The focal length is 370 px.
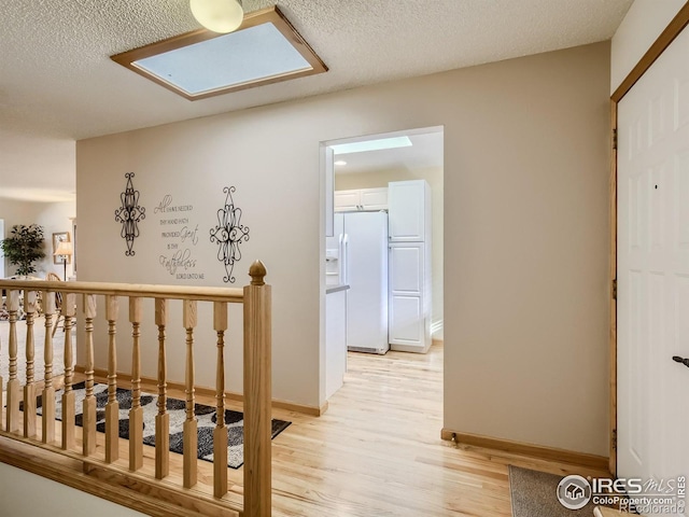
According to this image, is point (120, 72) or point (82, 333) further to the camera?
point (82, 333)

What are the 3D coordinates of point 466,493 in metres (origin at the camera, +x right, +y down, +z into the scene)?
(0.62, 1.18, 1.85)

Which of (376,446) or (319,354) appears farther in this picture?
(319,354)

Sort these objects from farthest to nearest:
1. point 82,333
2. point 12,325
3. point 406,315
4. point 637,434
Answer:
point 406,315
point 82,333
point 12,325
point 637,434

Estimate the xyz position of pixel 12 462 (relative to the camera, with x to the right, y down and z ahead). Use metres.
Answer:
(-1.82, 1.12, 2.01)

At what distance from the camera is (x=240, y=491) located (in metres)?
1.86

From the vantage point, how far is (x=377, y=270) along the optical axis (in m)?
4.58

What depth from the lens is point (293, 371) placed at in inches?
112

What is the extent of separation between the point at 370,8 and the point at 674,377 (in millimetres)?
2045

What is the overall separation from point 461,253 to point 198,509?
1.93 meters

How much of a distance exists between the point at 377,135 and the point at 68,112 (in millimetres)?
2608

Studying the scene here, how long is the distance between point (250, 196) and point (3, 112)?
2.20 m

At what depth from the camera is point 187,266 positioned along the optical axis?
10.6ft

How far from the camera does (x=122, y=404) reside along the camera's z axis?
2.91m

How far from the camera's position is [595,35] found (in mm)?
1980

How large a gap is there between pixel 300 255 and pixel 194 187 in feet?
3.97

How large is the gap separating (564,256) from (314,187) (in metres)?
1.71

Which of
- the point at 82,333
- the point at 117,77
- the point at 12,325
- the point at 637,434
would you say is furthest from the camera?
the point at 82,333

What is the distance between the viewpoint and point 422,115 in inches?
96.8

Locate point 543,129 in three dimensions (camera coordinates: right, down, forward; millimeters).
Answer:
(1175, -761, 2170)

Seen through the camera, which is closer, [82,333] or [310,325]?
[310,325]

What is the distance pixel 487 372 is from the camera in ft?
7.57

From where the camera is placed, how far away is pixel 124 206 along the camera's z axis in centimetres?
355
